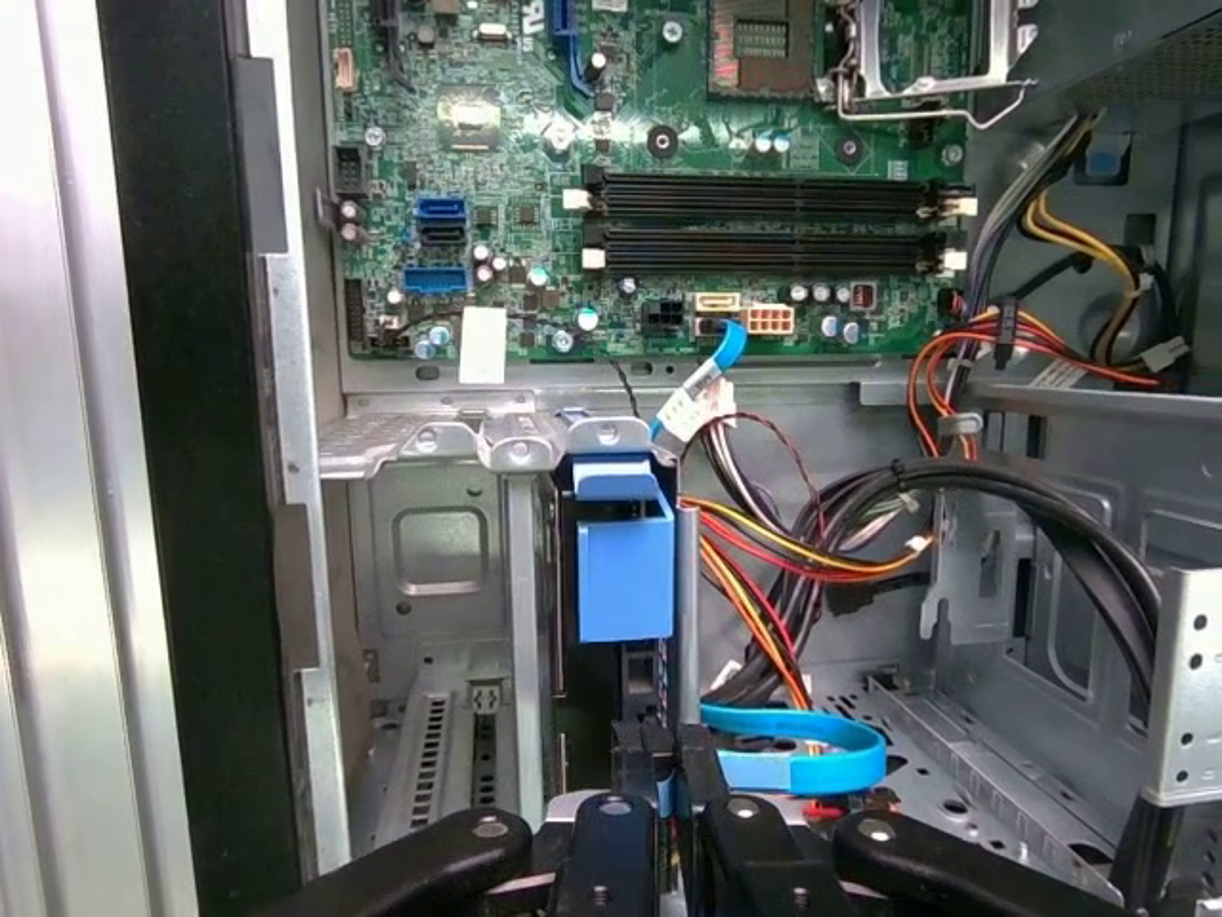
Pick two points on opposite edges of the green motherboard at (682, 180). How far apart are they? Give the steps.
Real span ≈ 24.3 cm
Edges: (333, 180), (961, 180)
Apparent span = 961 - 333 = 628 px
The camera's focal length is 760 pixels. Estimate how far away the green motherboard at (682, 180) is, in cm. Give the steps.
Distance from the camera = focal length · real span / apparent span = 760 · 24.3 / 628 = 29.4 cm
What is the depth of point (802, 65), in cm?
28.6
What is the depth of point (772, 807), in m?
0.12
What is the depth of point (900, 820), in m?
0.11
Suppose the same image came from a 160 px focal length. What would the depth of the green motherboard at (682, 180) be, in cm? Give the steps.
Distance from the camera = focal length · real span / apparent span = 160 · 24.3 / 628 = 6.2 cm
